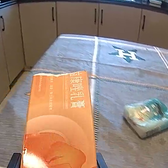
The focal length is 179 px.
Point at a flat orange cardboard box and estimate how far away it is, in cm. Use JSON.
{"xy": [61, 138], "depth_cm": 11.2}
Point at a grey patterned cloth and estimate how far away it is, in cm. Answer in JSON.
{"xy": [131, 80], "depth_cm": 35.1}
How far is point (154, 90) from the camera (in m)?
0.324
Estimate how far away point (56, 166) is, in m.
0.102
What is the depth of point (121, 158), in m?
0.208
